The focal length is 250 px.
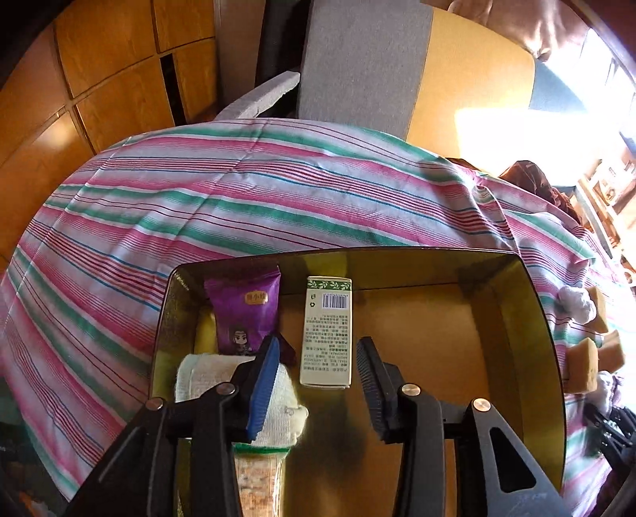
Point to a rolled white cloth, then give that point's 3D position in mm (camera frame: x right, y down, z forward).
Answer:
[206, 374], at (-61, 53, 119)

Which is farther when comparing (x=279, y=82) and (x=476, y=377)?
(x=279, y=82)

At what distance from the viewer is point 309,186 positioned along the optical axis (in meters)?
0.253

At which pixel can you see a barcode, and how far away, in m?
[334,302], 0.155 m

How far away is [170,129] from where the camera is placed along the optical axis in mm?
316

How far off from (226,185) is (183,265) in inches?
5.78

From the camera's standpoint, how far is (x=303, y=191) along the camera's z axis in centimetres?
24.9

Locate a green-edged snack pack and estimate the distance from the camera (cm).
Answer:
(258,477), 10.4 cm

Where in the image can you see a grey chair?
(357, 60)

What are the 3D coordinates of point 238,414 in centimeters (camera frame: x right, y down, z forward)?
(-2.6, 4.5, 6.9)

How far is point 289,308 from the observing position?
0.184 metres

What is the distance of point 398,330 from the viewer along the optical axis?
7.06 inches

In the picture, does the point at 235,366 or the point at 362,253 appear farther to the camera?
the point at 362,253

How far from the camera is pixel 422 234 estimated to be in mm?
228

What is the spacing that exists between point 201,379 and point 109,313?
5.89 inches

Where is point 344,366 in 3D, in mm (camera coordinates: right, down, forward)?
(17, 52, 137)

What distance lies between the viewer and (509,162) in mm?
591

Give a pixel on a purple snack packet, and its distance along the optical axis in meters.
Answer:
(244,310), 0.147 meters

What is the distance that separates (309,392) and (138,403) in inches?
5.55

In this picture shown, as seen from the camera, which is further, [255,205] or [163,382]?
[255,205]

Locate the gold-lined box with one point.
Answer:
[528,302]

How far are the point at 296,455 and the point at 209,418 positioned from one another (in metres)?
0.106

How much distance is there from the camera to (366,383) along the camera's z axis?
0.314 feet
